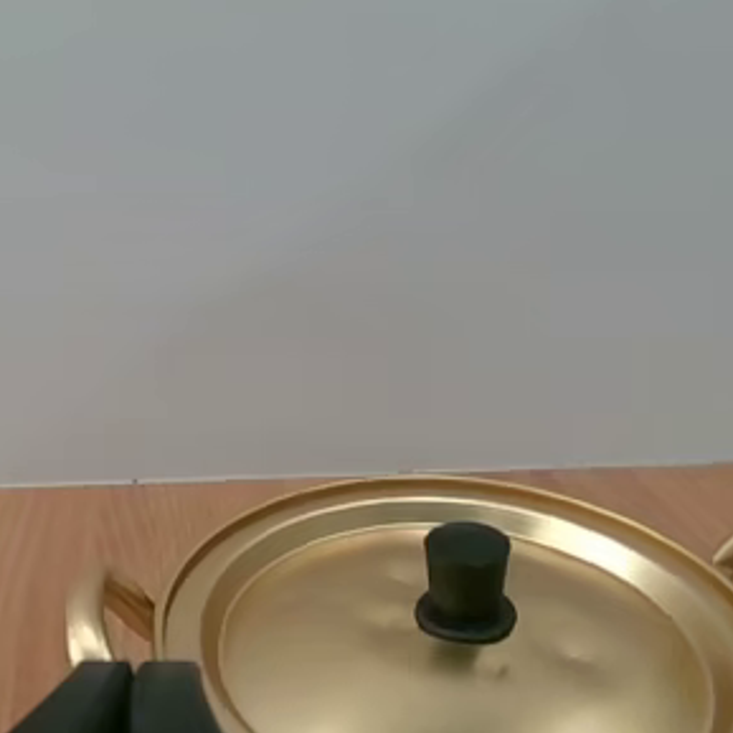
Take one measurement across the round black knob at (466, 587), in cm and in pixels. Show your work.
Actual size ≈ 3.2 cm
Opposite edges: (466, 523), (466, 642)
Apparent size = 642 - 523 = 119 px
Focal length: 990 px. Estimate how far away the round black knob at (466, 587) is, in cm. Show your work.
Distance from the camera = focal length · actual size / apparent size = 990 · 3.2 / 119 = 26.6 cm
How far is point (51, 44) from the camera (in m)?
0.409
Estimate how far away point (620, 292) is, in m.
0.477
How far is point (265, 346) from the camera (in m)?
0.478
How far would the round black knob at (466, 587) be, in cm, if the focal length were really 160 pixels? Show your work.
Distance from the camera = focal length · actual size / apparent size = 160 · 3.2 / 119 = 4.3 cm
